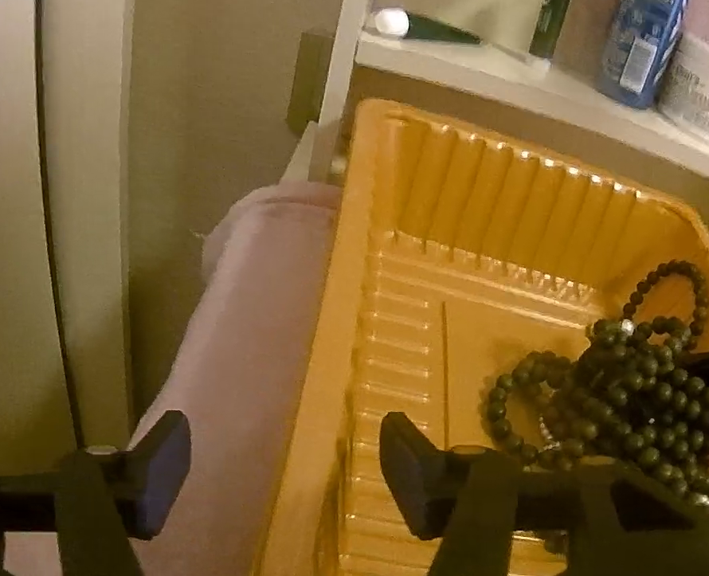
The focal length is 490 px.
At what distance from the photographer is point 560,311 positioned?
10.22 inches

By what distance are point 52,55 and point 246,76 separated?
0.13 metres

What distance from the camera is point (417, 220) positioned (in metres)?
0.26

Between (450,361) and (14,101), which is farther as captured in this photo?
(14,101)

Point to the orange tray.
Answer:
[469,221]

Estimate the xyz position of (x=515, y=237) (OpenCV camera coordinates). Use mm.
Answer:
(84, -26, 271)

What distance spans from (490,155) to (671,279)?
0.12m

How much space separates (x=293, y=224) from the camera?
0.28m

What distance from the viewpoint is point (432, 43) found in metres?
0.28

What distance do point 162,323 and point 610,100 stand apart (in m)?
0.42

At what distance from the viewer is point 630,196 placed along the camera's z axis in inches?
10.05

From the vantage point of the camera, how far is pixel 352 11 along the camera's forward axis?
232 mm

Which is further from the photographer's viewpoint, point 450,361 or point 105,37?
point 105,37

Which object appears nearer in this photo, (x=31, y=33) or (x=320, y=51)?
(x=31, y=33)

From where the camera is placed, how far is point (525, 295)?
261 mm

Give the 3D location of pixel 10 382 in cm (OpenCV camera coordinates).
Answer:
(-26.4, 7.4, 34.8)

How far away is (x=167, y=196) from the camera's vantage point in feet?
1.32

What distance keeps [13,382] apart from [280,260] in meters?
0.26
